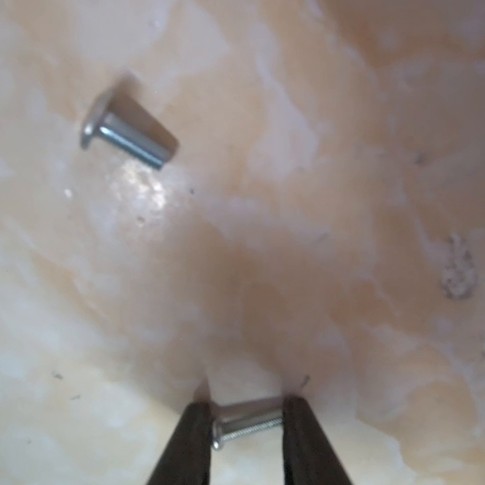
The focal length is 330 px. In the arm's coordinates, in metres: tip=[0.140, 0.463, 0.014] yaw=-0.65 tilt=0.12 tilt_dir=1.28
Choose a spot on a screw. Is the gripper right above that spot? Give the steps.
Screw: at (106, 126)
Spot straight below the gripper: (243, 421)
Offset right in the picture ≈ -0.028 m
Offset up in the picture ≈ 0.077 m
Picture right, in the arm's axes = (cos(yaw), sin(yaw)) = (cos(-0.65), sin(-0.65)) = (0.796, -0.605)
Picture up, in the arm's axes = (-sin(yaw), cos(yaw)) = (0.605, 0.796)
Move = offset right * picture right + offset up * picture up = -0.028 * (0.796, -0.605) + 0.077 * (0.605, 0.796) = (0.024, 0.078) m
Goal = tip + move = (0.140, 0.463) + (0.024, 0.078) = (0.164, 0.541) m
Length of the move = sqrt(0.024^2 + 0.078^2) = 0.082 m
Lined up (within 0.02 m)? 0.082 >= 0.02, so no
